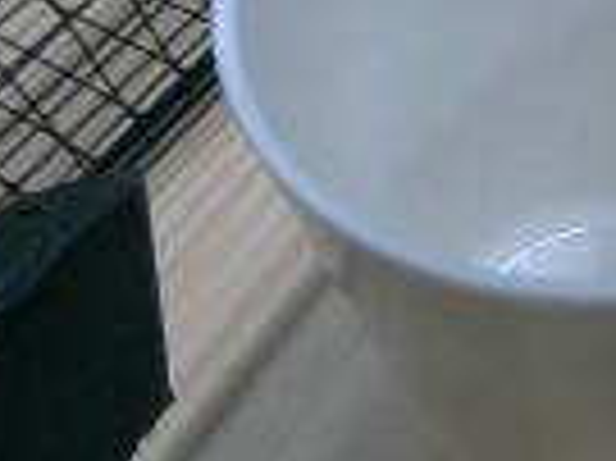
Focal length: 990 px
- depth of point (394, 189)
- 14.2 cm
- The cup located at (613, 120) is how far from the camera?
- 15.4 cm
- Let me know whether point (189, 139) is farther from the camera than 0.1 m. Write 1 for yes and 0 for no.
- 1
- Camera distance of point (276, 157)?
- 8.5 cm
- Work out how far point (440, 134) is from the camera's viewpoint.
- 14.6 cm
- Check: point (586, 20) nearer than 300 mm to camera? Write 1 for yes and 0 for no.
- 1
